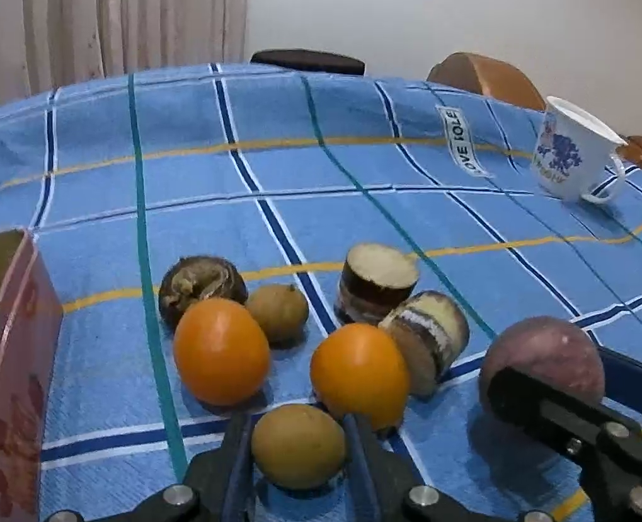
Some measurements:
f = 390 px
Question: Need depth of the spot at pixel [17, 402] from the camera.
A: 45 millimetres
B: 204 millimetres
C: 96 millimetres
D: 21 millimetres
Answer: C

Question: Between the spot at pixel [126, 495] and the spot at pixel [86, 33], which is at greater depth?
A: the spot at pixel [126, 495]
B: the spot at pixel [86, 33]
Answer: B

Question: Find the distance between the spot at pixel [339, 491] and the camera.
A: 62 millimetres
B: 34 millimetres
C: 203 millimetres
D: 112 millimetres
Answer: D

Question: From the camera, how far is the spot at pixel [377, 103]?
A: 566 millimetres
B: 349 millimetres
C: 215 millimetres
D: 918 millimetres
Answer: B

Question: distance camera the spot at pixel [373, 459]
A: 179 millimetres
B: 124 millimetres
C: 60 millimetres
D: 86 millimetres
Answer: D

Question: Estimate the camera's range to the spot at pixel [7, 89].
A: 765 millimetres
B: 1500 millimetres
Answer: A

